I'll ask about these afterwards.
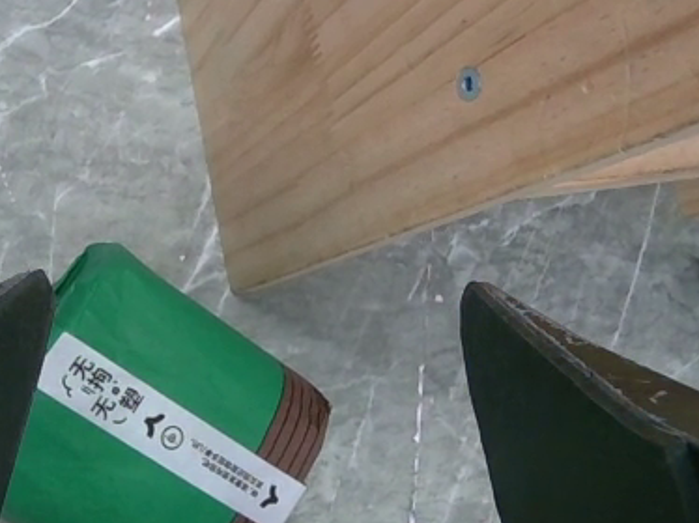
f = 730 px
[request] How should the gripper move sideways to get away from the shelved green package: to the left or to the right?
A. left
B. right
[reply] B
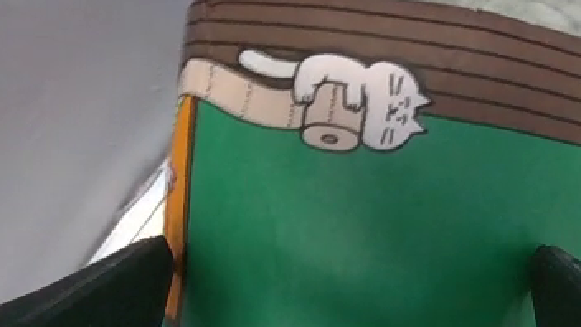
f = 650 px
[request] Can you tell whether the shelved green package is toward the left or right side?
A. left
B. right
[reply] B
